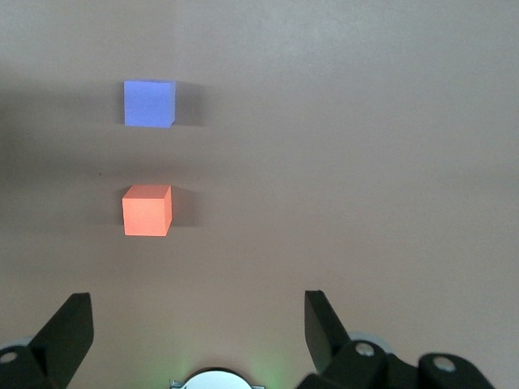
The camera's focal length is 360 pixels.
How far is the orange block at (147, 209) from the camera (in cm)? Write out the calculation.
True span ≈ 7.9 cm
Endpoints: (147, 185), (147, 235)
Span in the image = 235 - 185 = 50 px
Distance from the camera = focal length · true span / span in the image = 360 · 7.9 / 50 = 56.9 cm
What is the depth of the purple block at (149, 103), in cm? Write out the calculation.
True span ≈ 6.1 cm
Endpoints: (149, 80), (149, 127)
Span in the image = 127 - 80 = 47 px
Distance from the camera = focal length · true span / span in the image = 360 · 6.1 / 47 = 46.7 cm
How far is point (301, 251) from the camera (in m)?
0.608
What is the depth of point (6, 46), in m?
0.518
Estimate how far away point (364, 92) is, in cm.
52.7
